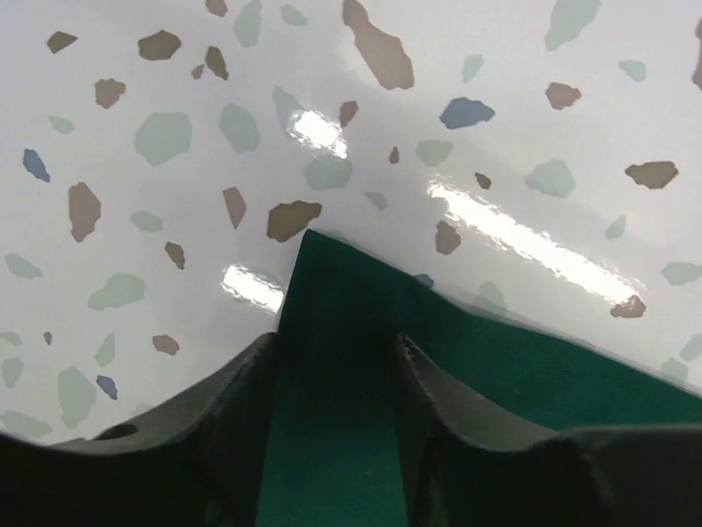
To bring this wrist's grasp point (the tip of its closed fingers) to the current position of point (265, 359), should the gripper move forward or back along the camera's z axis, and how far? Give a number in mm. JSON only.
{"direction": "back", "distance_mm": 22}

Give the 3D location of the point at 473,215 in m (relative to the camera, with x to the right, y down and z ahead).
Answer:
(0.038, -0.017, 0.140)

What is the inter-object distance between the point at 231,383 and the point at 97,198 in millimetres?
95

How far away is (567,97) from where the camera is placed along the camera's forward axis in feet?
0.423

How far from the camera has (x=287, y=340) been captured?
0.503 feet

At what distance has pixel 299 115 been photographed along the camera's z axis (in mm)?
136

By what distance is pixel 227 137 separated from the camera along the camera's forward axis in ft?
0.457

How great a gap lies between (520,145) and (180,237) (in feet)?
0.385

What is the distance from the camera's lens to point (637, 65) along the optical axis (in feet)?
0.412

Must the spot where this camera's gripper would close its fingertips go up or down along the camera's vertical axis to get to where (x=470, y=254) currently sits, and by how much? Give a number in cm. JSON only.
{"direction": "up", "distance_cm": 2.9}

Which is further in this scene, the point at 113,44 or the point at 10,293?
the point at 10,293

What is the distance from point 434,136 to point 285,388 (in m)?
0.102

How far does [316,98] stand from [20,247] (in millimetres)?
121

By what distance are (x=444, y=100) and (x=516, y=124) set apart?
0.077 feet

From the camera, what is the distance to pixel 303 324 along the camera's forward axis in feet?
0.496

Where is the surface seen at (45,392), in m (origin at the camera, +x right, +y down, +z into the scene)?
(-0.125, 0.050, 0.169)

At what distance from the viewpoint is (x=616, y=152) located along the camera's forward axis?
0.132 meters

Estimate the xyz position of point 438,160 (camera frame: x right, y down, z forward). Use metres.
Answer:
(0.026, -0.034, 0.136)

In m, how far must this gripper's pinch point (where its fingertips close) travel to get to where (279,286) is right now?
0.027

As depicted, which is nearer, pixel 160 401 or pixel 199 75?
pixel 199 75

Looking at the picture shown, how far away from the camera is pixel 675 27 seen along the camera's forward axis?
0.402 feet

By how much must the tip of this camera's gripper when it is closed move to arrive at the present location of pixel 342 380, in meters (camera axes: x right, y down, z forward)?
(0.003, 0.016, 0.006)

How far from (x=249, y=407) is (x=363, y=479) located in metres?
0.079

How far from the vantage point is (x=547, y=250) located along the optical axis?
5.55 inches

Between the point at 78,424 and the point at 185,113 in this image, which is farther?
the point at 78,424
